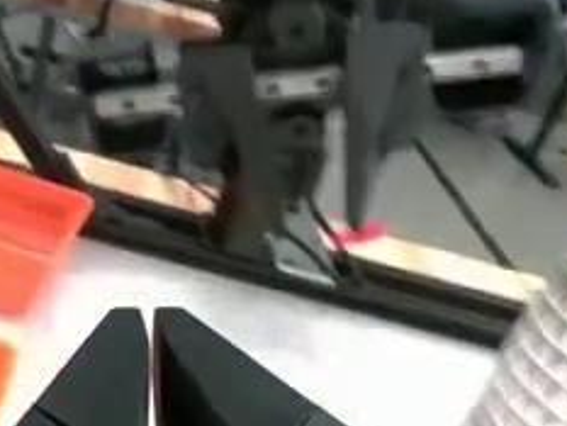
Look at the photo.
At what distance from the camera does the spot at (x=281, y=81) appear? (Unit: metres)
About 0.33 metres.
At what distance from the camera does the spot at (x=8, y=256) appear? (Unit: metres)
About 0.48 metres.
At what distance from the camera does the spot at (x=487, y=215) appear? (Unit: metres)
About 3.48 metres.
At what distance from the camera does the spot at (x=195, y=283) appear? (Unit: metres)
About 0.63 metres.
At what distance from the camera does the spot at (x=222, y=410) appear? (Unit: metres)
About 0.08 metres.
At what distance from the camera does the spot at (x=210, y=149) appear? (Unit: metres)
About 0.34 metres.
